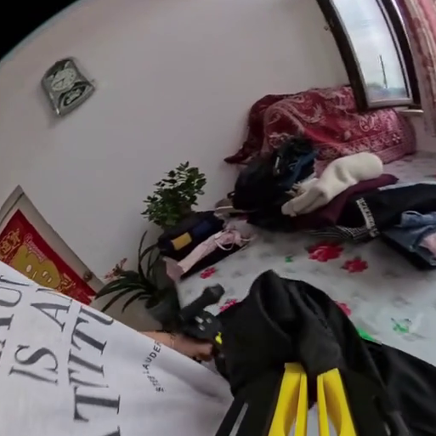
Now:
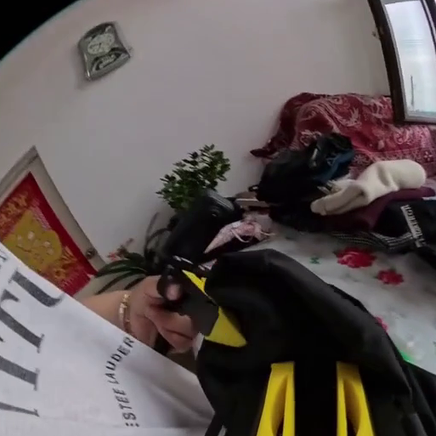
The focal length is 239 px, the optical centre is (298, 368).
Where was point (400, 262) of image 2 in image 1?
[365, 249]
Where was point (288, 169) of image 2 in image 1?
[256, 178]
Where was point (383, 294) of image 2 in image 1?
[348, 282]
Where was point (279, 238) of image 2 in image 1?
[257, 242]
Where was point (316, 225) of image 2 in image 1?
[289, 225]
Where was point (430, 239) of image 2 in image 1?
[383, 227]
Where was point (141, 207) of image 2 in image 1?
[129, 228]
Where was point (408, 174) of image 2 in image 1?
[365, 167]
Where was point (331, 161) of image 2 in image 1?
[294, 165]
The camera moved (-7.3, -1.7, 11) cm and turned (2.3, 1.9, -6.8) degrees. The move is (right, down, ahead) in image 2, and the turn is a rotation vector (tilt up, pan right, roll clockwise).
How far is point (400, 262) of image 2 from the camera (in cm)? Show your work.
In image 1: (365, 249)
Lens distortion: too large to triangulate
Depth by eye ≈ 69.9 cm
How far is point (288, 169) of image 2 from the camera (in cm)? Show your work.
In image 1: (256, 178)
Lens distortion: too large to triangulate
Depth by eye ≈ 72.0 cm
